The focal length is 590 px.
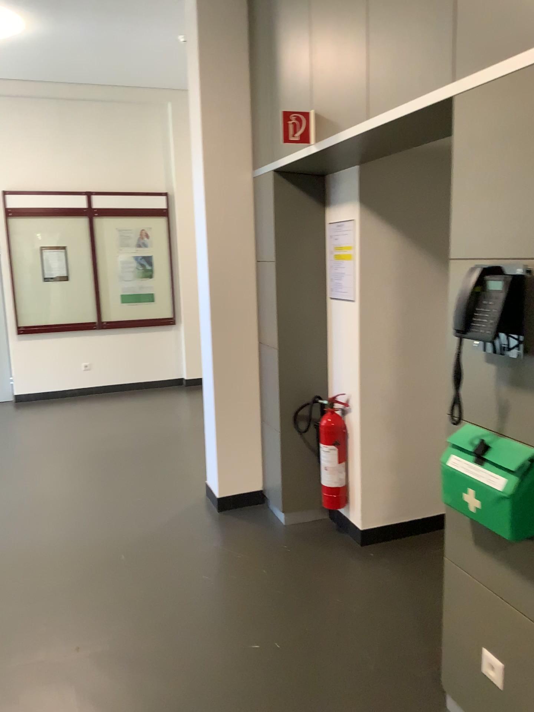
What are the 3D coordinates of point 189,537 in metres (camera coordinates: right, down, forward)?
(-0.45, 1.10, 3.44)

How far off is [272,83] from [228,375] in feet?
5.66

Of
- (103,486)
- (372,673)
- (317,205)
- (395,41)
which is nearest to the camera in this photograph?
(395,41)

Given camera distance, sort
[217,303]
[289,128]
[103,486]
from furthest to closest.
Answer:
[103,486], [217,303], [289,128]

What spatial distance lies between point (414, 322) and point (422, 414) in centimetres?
53

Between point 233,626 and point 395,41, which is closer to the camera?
point 395,41

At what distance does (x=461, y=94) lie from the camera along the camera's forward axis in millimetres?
1779

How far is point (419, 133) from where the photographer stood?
7.56 ft

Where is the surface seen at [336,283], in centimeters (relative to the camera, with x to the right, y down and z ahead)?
(40, -37, 338)

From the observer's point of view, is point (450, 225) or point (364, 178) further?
point (364, 178)

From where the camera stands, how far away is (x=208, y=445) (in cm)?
386

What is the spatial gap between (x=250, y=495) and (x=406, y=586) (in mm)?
1245

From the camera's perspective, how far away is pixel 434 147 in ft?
9.78

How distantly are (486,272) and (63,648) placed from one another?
7.35 ft

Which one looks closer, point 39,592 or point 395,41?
point 395,41

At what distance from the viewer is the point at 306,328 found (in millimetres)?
3438

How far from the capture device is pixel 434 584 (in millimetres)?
2889

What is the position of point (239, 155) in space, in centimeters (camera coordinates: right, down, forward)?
(-16, -115, 353)

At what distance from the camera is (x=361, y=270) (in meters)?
3.05

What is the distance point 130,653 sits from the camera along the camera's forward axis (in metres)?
2.44

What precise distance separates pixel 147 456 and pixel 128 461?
0.60ft

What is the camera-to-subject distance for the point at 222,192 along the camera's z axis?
11.7 feet

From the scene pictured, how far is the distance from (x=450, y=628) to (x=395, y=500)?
51.9 inches
